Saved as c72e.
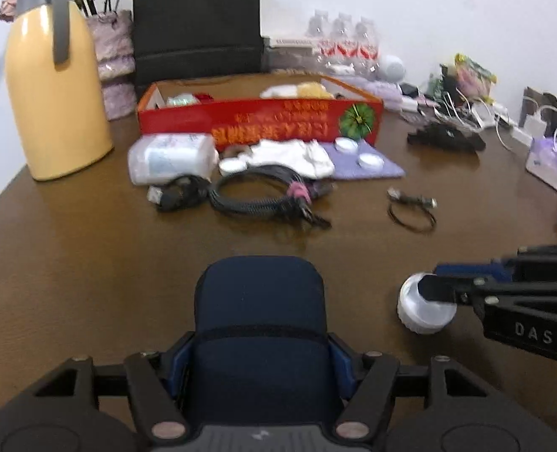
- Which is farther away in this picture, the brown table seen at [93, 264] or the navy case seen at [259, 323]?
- the brown table
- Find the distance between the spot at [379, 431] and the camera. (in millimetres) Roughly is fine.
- 56mm
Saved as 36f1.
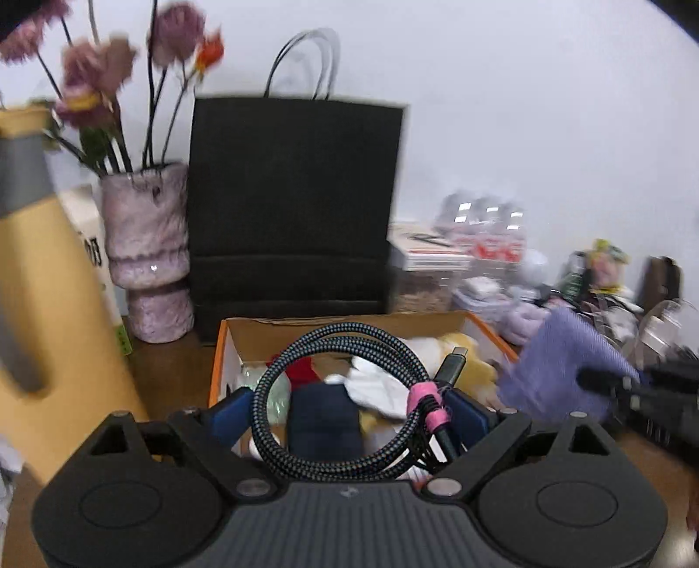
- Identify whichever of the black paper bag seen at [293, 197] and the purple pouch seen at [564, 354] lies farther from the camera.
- the black paper bag
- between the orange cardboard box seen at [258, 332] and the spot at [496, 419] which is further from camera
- the orange cardboard box seen at [258, 332]
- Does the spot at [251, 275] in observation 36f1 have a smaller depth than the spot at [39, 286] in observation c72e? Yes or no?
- no
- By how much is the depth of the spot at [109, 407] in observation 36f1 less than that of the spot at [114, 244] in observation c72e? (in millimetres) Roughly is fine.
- 64mm
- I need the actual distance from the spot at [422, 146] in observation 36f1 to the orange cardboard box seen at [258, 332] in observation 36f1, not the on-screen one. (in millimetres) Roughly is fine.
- 373mm
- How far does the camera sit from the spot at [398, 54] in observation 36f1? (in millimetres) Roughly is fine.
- 366mm
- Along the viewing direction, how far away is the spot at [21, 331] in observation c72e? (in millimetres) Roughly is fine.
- 160mm
